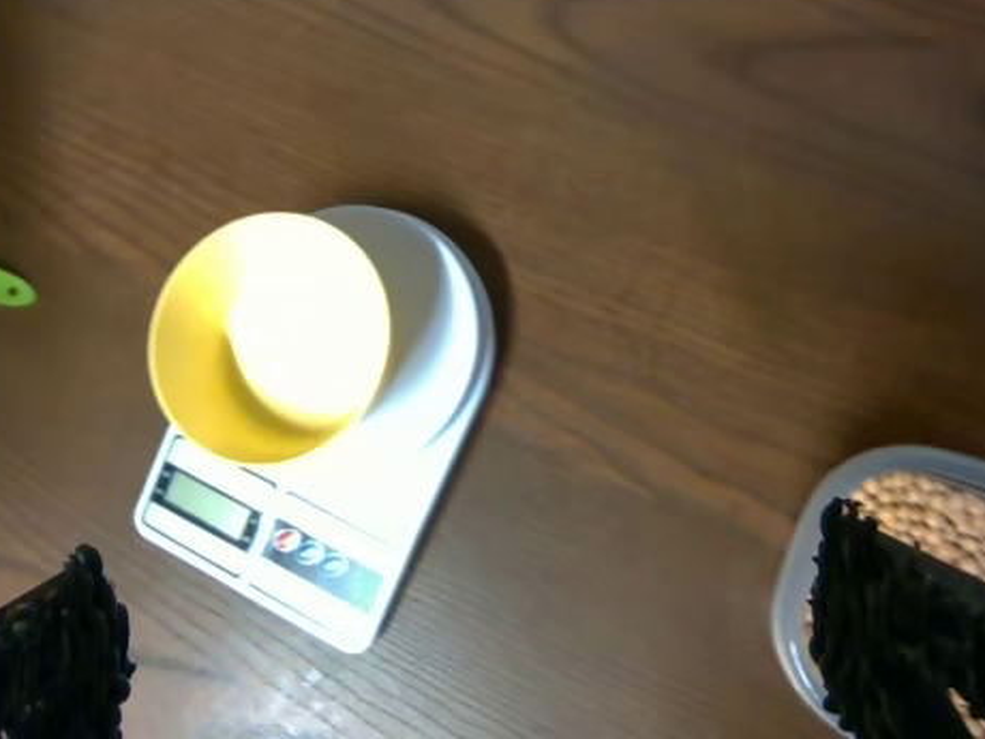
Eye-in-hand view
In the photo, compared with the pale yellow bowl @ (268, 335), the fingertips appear lower.
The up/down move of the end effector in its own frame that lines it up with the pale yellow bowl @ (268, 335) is 72 millimetres down.
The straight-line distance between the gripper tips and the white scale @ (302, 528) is 286 millimetres.
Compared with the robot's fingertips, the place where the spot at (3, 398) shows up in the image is higher.
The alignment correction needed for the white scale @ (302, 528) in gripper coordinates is 76 millimetres left and 165 millimetres down.
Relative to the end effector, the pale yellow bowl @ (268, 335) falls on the left.
